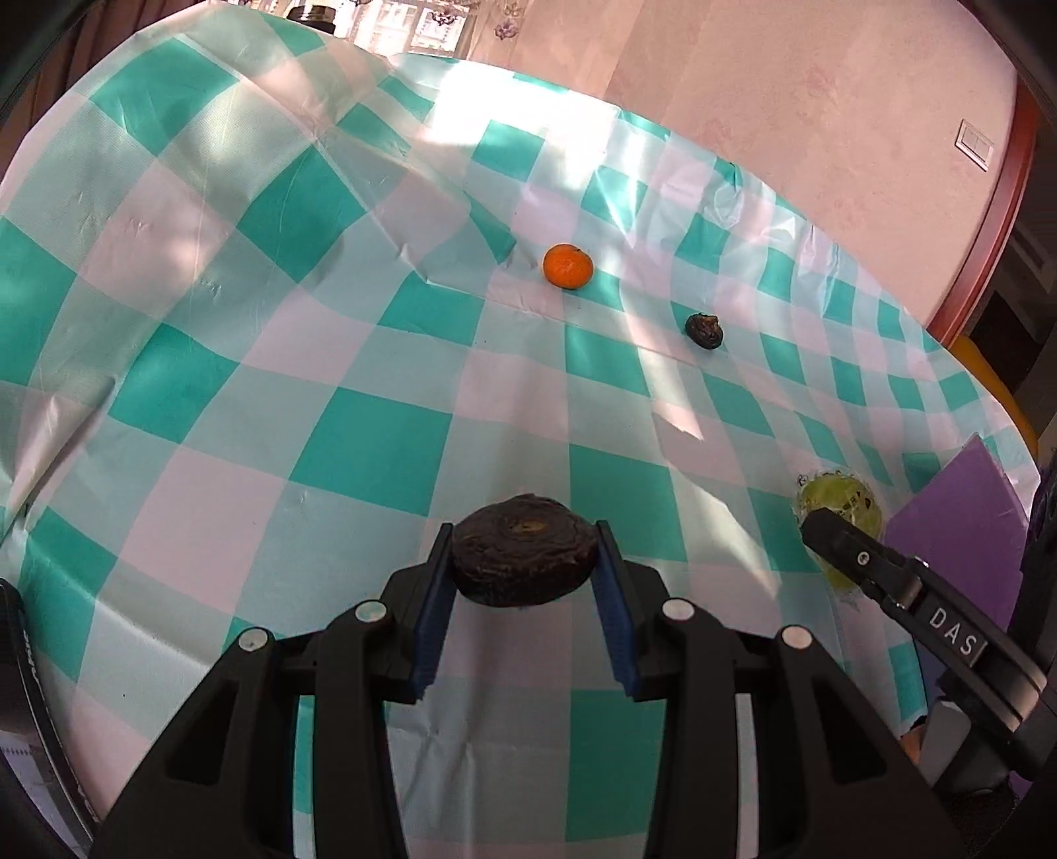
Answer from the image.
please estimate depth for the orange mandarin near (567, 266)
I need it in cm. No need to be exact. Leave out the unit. 30
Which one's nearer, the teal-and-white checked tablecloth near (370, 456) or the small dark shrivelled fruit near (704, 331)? teal-and-white checked tablecloth
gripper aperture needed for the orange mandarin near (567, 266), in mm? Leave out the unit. 43
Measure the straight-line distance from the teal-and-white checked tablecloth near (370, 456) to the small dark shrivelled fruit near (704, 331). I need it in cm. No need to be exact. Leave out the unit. 29
